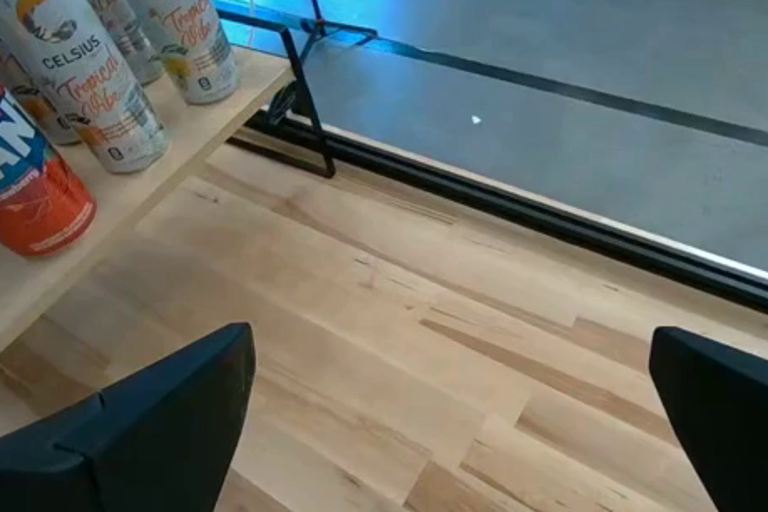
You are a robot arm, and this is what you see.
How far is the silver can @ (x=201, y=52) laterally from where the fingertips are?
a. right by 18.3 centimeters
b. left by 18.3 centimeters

b. left by 18.3 centimeters

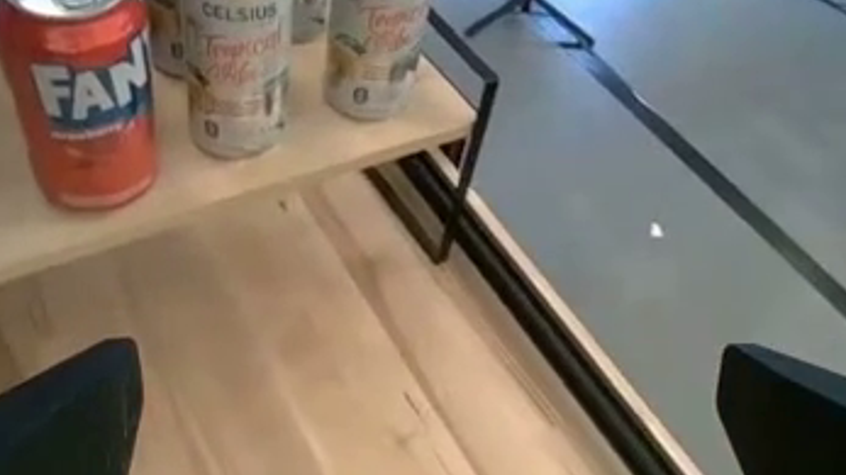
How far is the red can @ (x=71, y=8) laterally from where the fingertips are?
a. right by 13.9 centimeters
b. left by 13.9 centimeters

b. left by 13.9 centimeters

